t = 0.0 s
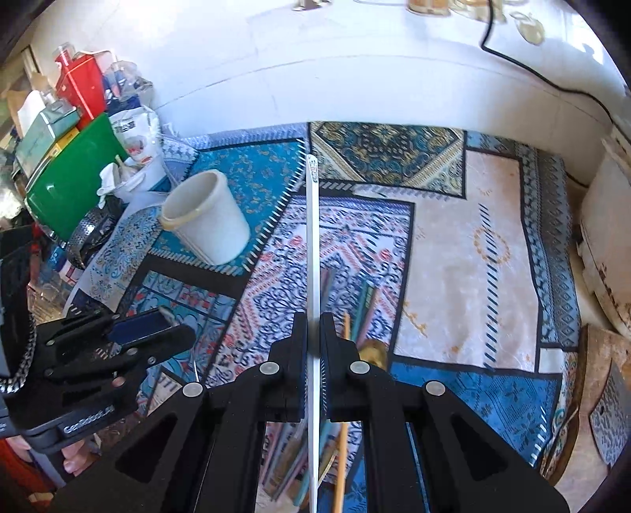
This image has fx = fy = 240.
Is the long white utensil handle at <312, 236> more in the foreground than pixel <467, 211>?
yes

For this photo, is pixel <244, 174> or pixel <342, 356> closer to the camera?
pixel <342, 356>

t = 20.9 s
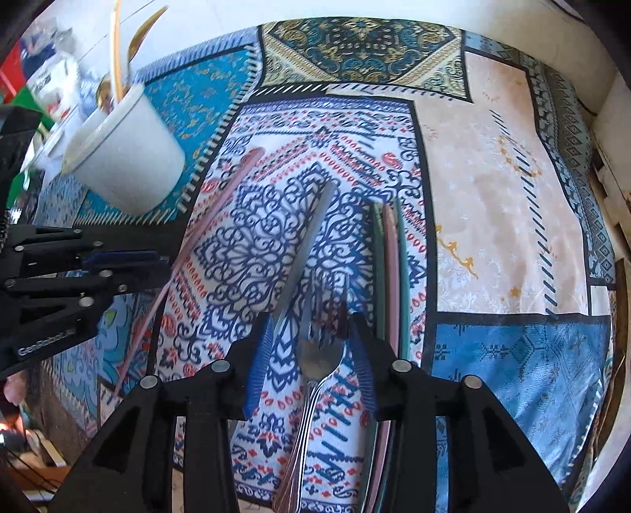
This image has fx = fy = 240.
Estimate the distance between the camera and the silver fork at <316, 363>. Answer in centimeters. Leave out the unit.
12.2

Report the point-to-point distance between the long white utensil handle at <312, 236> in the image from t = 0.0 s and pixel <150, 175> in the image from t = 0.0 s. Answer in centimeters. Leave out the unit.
41.1

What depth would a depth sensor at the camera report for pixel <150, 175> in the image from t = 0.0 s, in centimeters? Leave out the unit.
36.5

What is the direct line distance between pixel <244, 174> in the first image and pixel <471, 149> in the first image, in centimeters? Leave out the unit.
38.4

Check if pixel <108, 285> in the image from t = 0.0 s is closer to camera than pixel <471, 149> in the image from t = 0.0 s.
no

